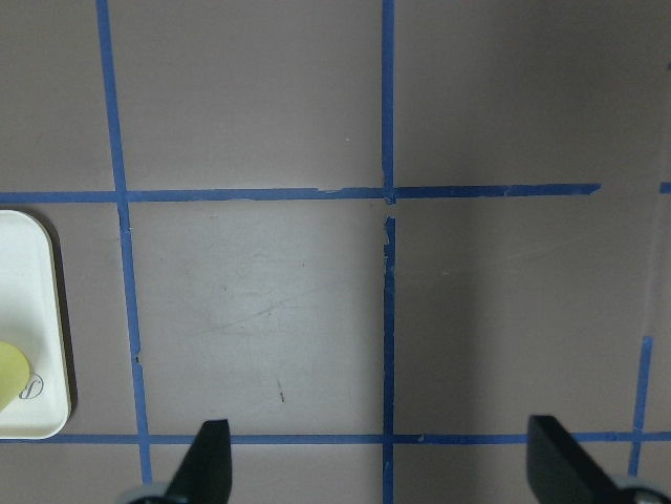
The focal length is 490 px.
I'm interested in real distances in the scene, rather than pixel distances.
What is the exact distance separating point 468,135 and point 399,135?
0.194 feet

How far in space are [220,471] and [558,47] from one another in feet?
1.379

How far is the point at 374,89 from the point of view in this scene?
41.7 cm

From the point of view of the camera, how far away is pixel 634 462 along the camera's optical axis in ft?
1.564

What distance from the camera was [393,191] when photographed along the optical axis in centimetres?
43.2

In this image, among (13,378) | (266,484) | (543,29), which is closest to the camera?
(543,29)

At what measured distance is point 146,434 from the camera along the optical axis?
0.480 metres

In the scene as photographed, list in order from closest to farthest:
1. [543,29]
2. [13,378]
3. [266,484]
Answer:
1. [543,29]
2. [13,378]
3. [266,484]

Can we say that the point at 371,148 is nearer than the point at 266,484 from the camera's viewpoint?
Yes

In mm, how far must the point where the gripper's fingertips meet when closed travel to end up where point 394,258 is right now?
291

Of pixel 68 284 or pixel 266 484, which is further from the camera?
pixel 266 484

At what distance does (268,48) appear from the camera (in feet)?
1.352

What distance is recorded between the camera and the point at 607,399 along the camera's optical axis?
1.526ft

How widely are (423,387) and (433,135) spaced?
0.771 ft

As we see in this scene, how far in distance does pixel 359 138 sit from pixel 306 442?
0.296 metres

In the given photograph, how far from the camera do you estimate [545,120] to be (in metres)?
0.419

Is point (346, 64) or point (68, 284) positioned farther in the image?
point (68, 284)

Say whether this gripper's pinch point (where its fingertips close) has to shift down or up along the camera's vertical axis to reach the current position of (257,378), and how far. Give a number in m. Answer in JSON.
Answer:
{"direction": "down", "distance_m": 0.062}

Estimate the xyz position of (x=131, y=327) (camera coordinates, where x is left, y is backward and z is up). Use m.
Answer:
(0.196, -0.460, -0.069)

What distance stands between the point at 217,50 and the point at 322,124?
4.23 inches

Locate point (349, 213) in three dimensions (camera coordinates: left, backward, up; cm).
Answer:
(-1.0, -43.7, 3.6)

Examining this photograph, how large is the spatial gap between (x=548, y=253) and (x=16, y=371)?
0.497m

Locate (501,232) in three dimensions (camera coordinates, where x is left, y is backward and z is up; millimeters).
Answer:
(-147, -437, 19)

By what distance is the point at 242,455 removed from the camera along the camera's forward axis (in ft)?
1.583

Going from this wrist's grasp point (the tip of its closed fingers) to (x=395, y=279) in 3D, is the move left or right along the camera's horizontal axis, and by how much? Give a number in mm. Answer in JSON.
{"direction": "right", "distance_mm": 40}

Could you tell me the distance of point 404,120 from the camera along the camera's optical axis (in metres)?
0.421

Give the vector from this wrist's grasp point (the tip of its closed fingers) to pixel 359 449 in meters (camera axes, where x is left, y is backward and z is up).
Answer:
(-0.008, -0.319, -0.135)
